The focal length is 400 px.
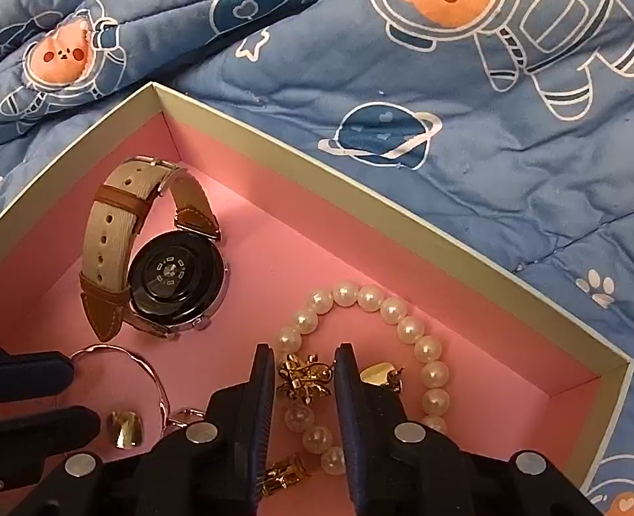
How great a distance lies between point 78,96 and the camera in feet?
0.59

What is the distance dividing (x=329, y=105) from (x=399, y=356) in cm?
11.8

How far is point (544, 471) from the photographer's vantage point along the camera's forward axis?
6.3cm

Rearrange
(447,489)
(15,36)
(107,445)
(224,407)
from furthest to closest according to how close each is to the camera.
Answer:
(15,36) → (107,445) → (224,407) → (447,489)

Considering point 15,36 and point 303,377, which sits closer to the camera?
point 303,377

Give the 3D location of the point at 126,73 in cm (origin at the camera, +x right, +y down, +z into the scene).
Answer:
(-10.1, -9.8, 18.0)

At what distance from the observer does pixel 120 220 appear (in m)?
0.10

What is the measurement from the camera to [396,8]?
0.14m

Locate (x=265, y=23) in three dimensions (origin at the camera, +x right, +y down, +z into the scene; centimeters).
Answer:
(-2.6, -12.0, 17.9)

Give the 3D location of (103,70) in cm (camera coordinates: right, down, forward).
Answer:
(-11.1, -9.8, 17.2)

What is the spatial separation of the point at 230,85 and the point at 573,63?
16.4cm

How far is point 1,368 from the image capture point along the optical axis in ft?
0.29

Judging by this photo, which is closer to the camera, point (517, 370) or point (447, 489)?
point (447, 489)

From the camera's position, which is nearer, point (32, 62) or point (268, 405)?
point (268, 405)

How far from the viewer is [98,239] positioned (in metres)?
0.10

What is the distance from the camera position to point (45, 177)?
12.2cm

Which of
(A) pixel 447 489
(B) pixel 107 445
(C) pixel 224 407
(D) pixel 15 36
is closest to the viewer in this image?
(A) pixel 447 489

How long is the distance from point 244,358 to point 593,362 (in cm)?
11.7

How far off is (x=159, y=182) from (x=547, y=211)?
154 millimetres

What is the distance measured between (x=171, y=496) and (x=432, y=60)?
0.550 ft

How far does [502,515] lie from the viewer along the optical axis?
6.1 centimetres

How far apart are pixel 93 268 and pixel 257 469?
0.236 ft

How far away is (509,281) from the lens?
0.327 ft
